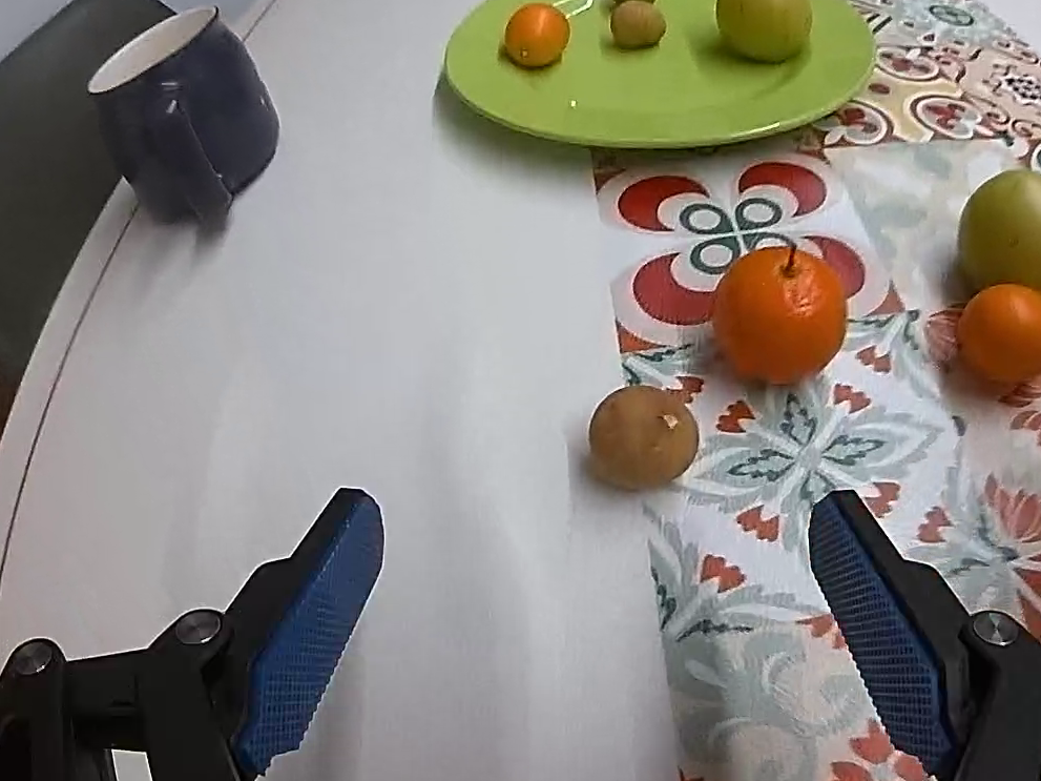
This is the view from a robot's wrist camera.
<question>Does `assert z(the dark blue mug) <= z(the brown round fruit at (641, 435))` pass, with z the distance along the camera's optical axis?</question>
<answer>no</answer>
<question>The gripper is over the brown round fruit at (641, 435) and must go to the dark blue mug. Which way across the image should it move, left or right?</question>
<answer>left</answer>
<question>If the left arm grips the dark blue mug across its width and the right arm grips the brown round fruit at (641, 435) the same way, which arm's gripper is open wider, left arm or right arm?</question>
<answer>left arm</answer>
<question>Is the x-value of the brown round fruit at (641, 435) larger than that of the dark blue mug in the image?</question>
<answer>yes</answer>
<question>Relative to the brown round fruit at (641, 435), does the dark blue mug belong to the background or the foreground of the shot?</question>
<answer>the background</answer>
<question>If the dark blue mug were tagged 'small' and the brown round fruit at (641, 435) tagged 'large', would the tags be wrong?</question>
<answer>yes</answer>
